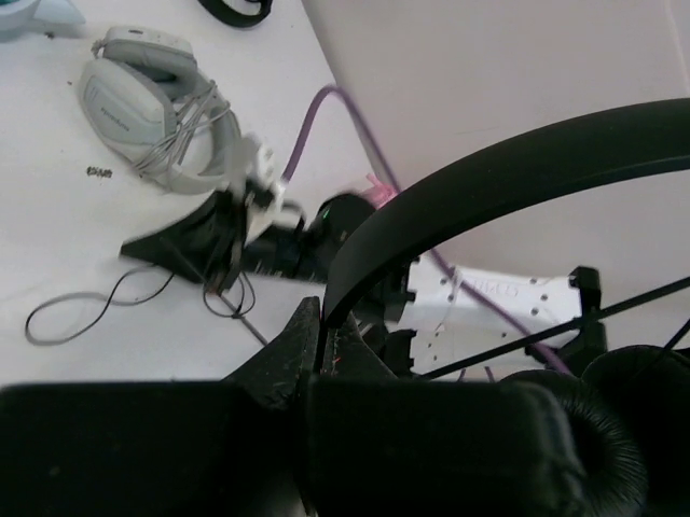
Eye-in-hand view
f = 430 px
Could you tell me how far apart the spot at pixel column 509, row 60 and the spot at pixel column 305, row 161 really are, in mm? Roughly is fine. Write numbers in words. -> Three hundred ninety millimetres.
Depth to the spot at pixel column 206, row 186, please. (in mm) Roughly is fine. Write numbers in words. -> Five hundred sixty-two millimetres.
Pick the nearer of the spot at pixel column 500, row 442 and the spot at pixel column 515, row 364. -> The spot at pixel column 500, row 442.
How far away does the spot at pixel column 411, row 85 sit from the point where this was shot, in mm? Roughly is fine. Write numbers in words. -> Eight hundred twenty-seven millimetres.
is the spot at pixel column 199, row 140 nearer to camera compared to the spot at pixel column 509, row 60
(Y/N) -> Y.
